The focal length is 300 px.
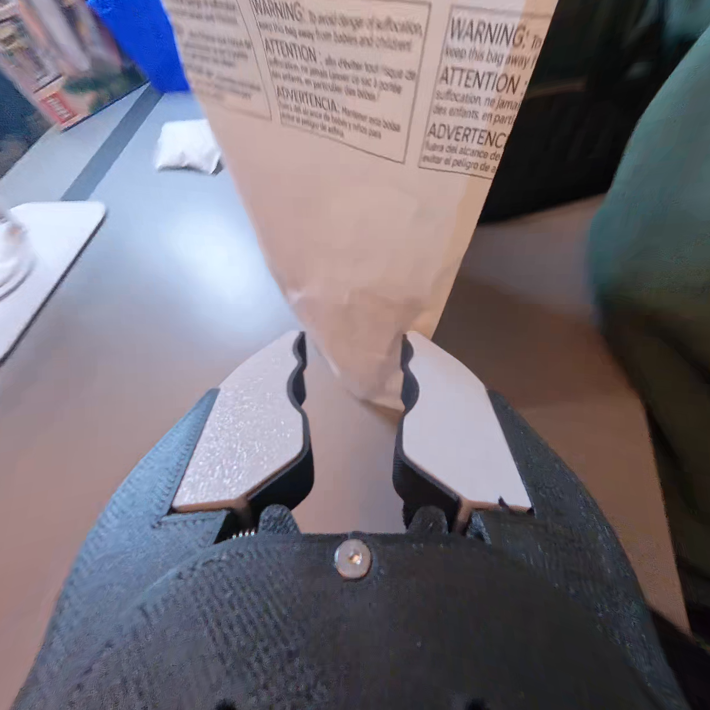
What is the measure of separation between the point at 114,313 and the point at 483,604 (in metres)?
0.35

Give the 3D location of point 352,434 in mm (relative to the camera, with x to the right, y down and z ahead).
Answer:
(-1, 53, 201)

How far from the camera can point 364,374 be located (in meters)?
0.18

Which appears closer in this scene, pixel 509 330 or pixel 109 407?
pixel 509 330

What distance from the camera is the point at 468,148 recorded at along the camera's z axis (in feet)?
0.26

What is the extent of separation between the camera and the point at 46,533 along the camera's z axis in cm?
20.4

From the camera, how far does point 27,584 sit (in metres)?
0.19

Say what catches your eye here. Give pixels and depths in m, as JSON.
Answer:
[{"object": "white flat board", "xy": [50, 246], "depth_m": 0.338}, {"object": "small white pouch", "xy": [188, 149], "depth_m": 0.356}]

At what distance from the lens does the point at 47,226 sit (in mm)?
356

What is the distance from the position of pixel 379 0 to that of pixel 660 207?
20.4 cm

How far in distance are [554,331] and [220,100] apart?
8.89 inches

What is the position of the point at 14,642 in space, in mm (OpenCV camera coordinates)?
(-203, 172, 178)

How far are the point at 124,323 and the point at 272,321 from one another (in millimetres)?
146

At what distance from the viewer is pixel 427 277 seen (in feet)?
0.37

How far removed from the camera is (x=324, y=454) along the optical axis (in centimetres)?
19.8

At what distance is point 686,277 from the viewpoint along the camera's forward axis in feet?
0.51

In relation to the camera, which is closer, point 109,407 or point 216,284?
point 109,407

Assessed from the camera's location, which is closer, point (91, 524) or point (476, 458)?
point (476, 458)
